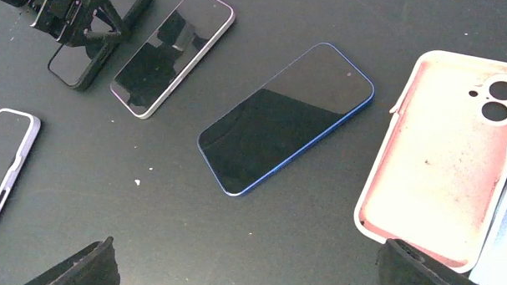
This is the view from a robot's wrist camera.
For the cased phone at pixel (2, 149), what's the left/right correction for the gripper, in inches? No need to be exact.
11 inches to the left.
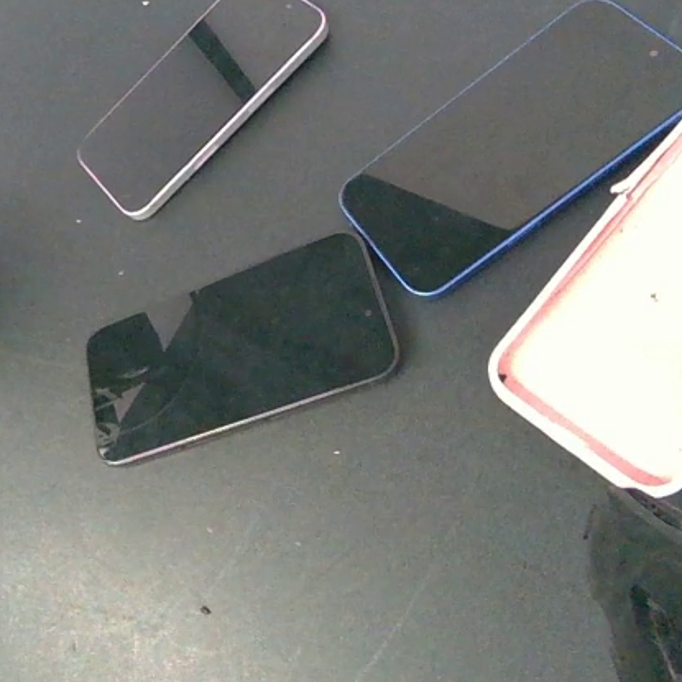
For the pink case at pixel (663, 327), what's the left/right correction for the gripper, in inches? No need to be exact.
5 inches to the right.
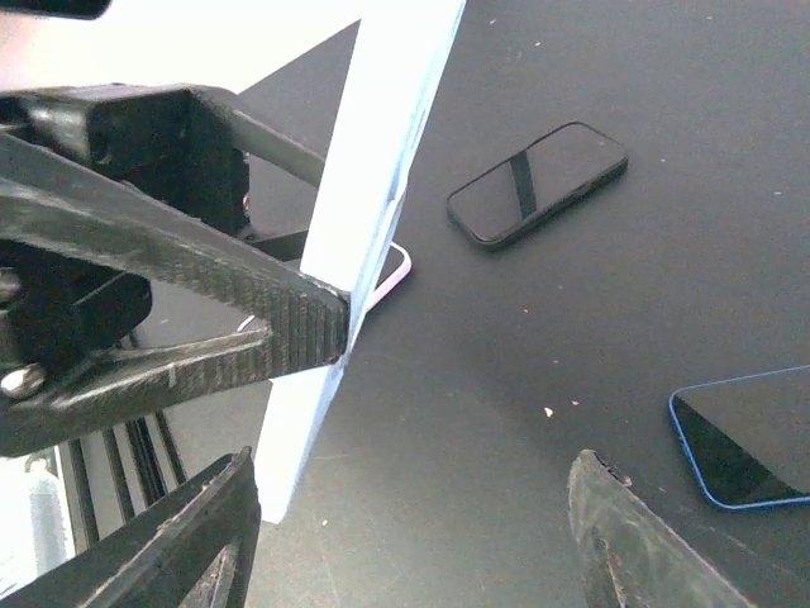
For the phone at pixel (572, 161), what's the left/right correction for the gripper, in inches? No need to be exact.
5 inches to the right.
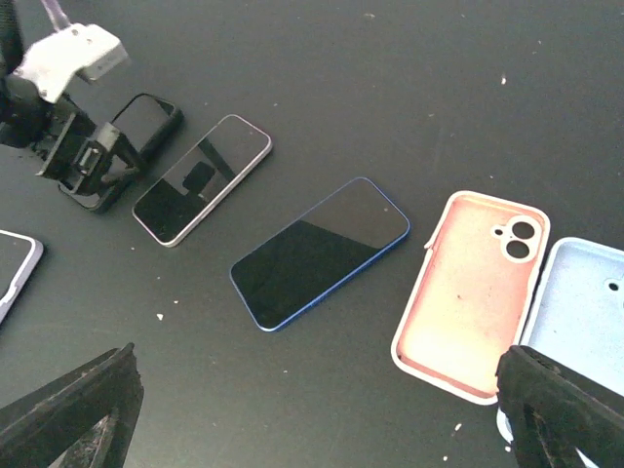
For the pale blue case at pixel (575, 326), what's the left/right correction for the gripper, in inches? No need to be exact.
7 inches to the right.
